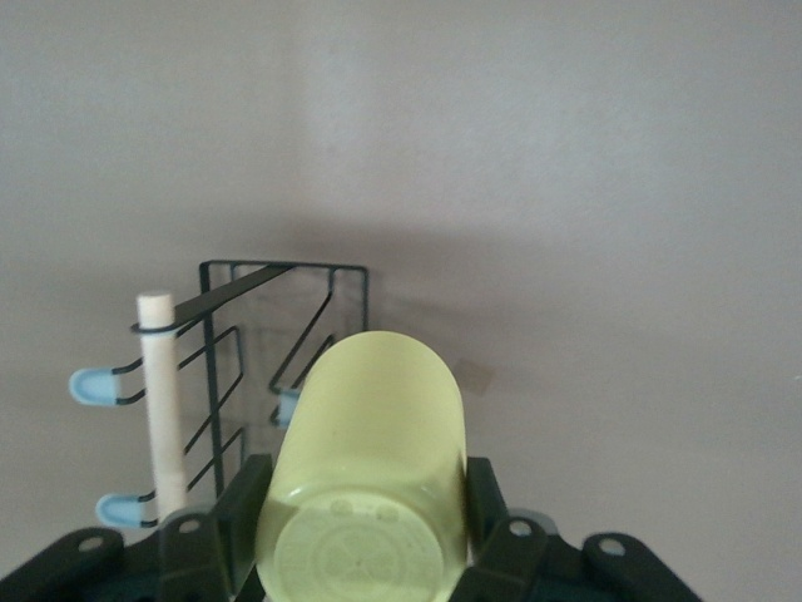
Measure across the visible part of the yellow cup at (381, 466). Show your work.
Real size ~ 5.5 cm
Endpoints: (276, 466), (464, 466)
Apparent size = 464 - 276 = 188 px
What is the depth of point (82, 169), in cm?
37.5
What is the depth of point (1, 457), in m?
0.447
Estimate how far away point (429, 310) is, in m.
0.373
